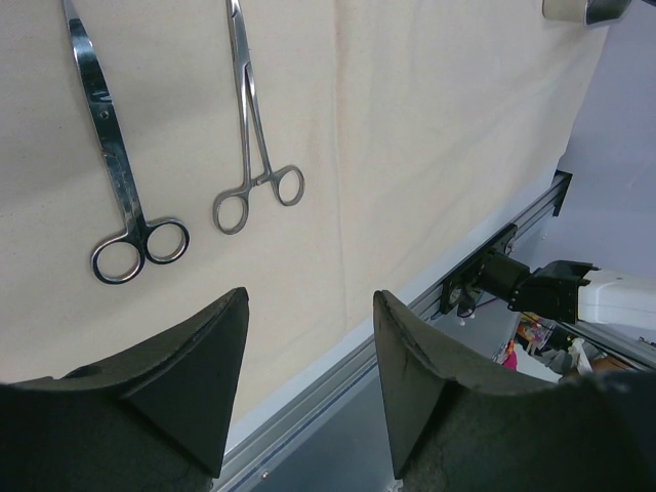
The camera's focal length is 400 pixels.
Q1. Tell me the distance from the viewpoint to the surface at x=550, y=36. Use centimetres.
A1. 45.4 centimeters, roughly.

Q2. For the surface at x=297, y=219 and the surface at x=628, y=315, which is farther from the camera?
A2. The surface at x=628, y=315 is the more distant one.

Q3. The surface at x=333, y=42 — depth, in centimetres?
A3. Somewhere near 24.8 centimeters.

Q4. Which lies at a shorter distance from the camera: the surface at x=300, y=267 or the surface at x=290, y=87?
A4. The surface at x=290, y=87, it seems.

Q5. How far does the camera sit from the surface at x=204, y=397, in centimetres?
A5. The depth is 9.7 centimeters.

